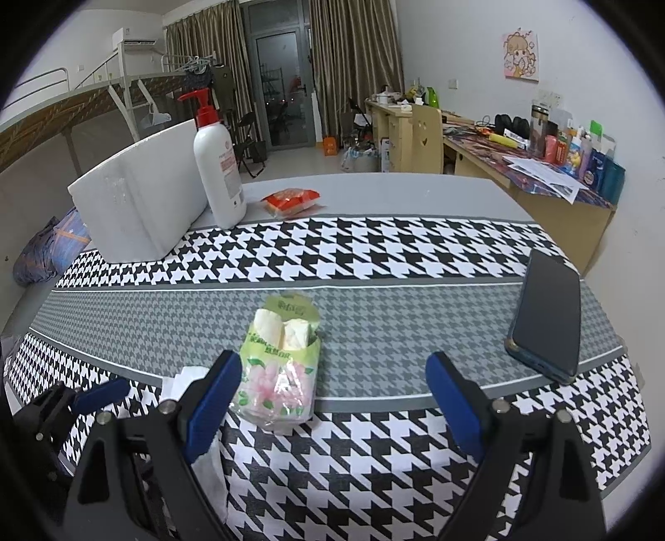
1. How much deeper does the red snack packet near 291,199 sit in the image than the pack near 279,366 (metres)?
0.170 metres.
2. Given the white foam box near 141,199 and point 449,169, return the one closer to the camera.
The white foam box near 141,199.
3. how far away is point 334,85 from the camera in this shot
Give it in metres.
2.693 metres.
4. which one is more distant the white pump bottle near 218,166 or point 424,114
Point 424,114.
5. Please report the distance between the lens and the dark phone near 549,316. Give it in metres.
0.164 metres.
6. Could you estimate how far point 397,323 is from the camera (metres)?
0.197 metres.
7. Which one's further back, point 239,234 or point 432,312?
Point 239,234.
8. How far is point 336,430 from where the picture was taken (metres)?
0.140 metres.
